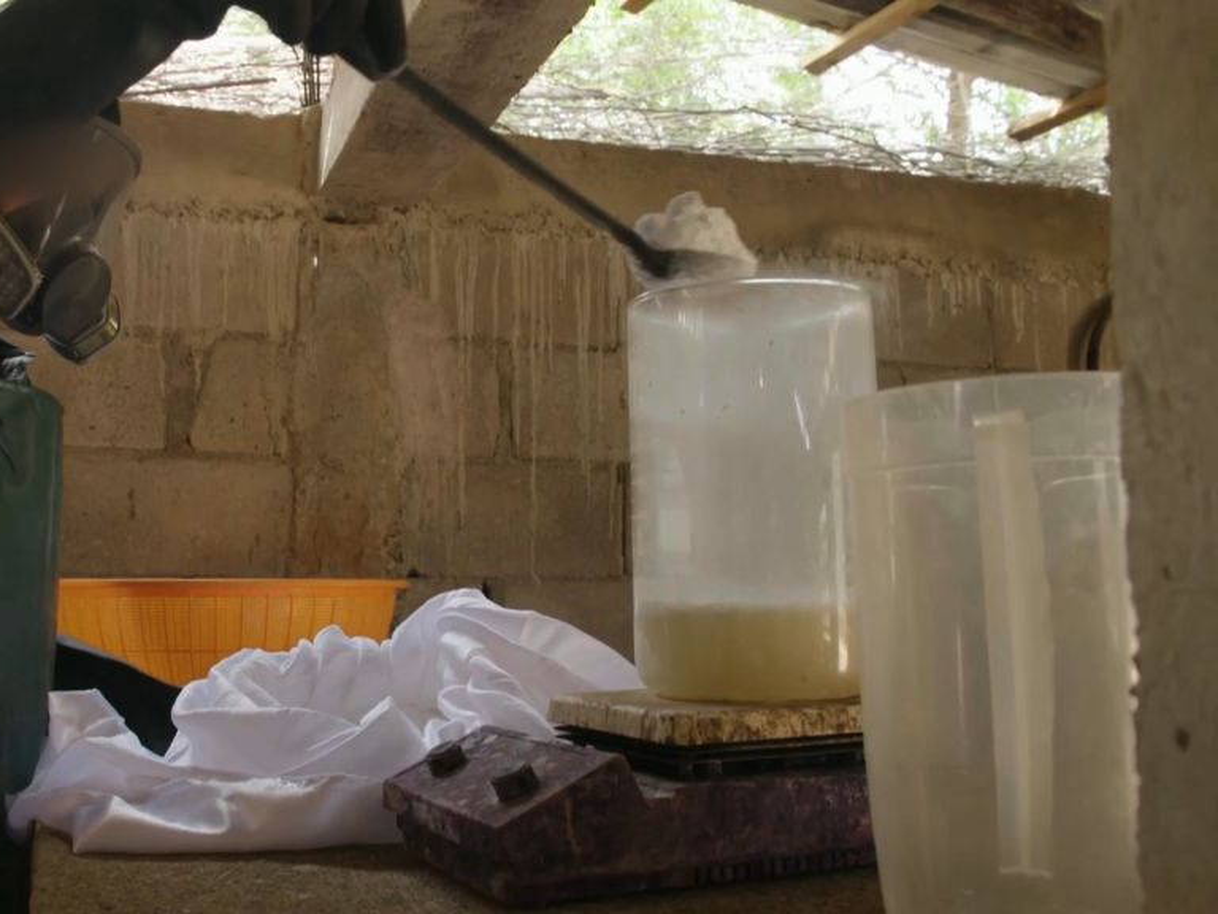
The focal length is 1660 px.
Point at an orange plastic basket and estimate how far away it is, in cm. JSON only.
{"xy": [213, 618], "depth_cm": 207.5}
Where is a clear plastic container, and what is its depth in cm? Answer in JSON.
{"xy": [744, 486], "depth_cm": 127.5}
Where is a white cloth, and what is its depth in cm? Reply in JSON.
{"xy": [308, 732], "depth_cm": 132.0}
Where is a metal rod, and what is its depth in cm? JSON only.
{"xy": [535, 172], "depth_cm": 174.3}
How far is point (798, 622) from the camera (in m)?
1.222
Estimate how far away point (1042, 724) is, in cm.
88.6
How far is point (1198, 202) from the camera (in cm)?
73.4
